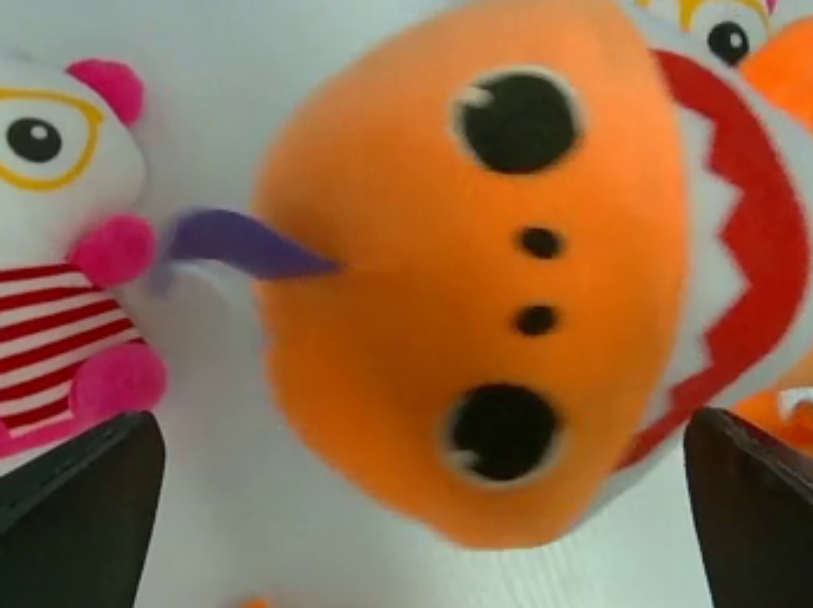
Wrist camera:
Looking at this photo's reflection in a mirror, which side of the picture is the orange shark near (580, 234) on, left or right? Left
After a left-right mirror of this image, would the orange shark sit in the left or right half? Left
